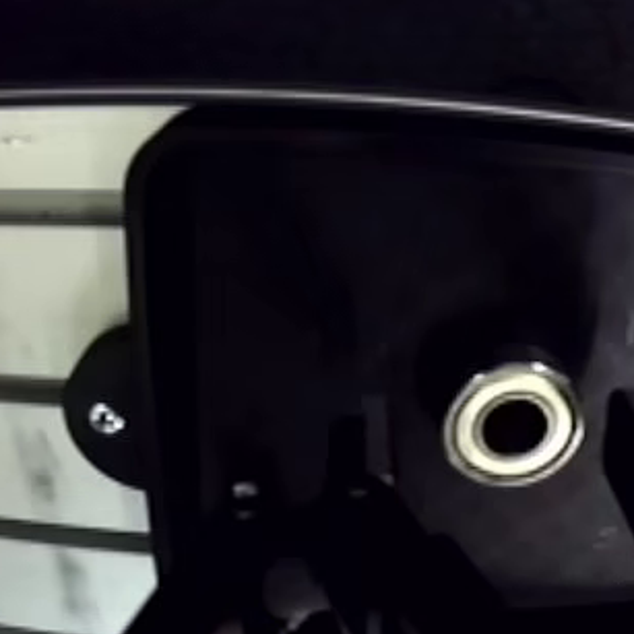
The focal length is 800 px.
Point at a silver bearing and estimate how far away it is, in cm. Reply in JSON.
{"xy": [513, 420], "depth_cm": 18.5}
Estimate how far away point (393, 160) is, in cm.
16.5
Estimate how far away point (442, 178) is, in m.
0.17
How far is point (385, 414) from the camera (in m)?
0.17
